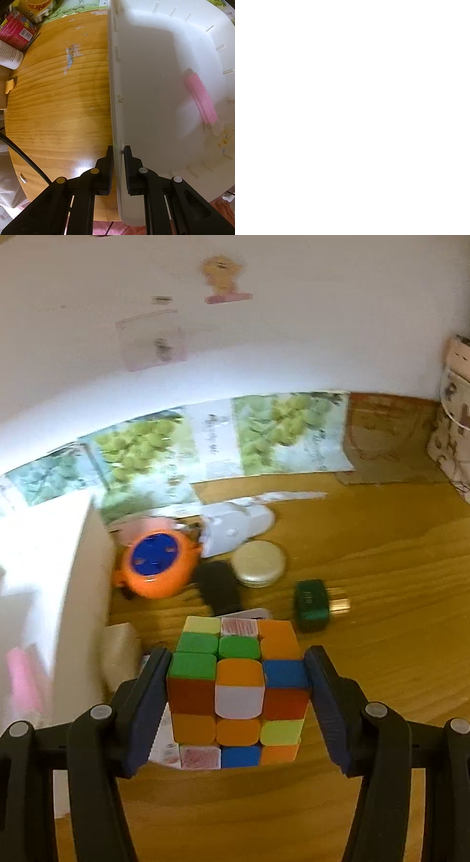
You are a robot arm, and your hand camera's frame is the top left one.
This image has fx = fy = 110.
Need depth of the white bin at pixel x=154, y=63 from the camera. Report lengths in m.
0.148m
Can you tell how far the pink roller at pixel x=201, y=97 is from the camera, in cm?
15.0cm
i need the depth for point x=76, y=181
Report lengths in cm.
7.0cm
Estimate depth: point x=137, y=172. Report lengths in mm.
77mm
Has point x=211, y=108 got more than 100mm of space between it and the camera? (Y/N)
Y
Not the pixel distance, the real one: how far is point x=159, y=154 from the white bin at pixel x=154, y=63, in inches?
5.6in
